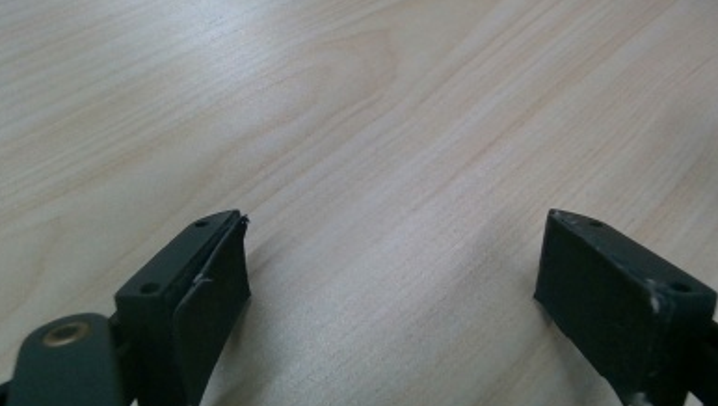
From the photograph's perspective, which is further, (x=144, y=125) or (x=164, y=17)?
(x=164, y=17)

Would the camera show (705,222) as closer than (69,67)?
Yes

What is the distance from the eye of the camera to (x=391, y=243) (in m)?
0.11

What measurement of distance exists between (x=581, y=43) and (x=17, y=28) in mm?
215

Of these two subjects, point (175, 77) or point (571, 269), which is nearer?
point (571, 269)

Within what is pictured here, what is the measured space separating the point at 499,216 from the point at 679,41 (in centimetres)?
10.8

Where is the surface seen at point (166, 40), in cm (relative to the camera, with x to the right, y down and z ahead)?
(-7.3, -6.1, 15.1)

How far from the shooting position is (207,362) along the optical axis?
72mm

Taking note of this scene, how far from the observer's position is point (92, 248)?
107 millimetres

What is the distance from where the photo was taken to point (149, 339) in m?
0.06

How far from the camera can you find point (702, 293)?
0.189ft

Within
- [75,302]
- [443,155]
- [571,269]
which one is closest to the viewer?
[571,269]

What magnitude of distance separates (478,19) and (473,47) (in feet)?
0.06

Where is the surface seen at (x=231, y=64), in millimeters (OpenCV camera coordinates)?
(-46, -50, 144)

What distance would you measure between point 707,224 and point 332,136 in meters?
0.11

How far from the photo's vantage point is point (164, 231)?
11.0 centimetres

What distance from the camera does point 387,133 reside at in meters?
0.13

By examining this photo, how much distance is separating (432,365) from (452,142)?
0.07 m

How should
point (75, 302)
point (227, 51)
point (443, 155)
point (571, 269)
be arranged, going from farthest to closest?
point (227, 51) → point (443, 155) → point (75, 302) → point (571, 269)

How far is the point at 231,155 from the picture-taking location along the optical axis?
0.12m

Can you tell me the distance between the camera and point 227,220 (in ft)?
0.28

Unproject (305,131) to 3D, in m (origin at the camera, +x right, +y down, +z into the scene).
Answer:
(-0.017, -0.023, 0.129)
